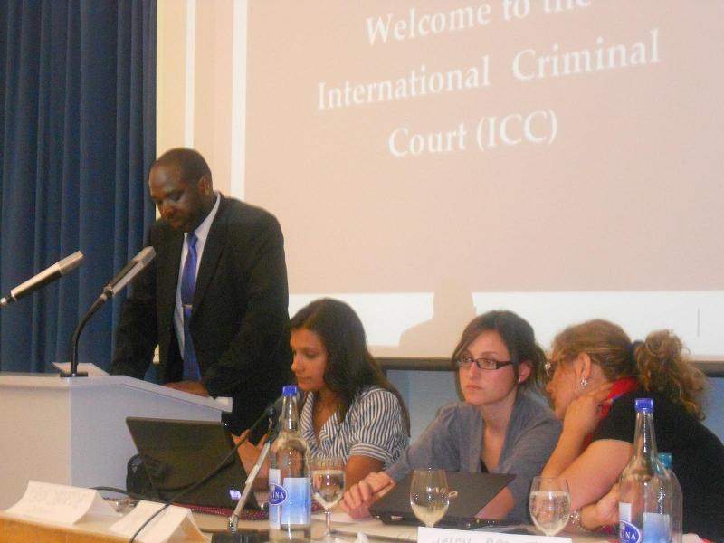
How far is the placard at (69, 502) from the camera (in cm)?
322.0
